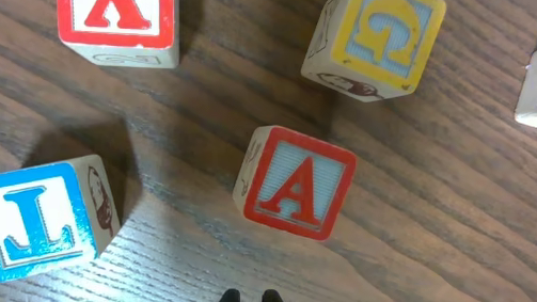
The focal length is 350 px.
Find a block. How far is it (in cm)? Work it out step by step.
Location: (40, 207)
Edges: (31, 168), (56, 267)
Apparent span = sqrt((56 - 31)^2 + (267 - 168)^2) = 102 px
Real span: about 2.9 cm
Depth = focal length * real span / apparent span = 350 * 2.9 / 102 = 10.0 cm
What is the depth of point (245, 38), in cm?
12.6
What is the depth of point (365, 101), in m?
0.134
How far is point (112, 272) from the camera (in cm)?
13.3
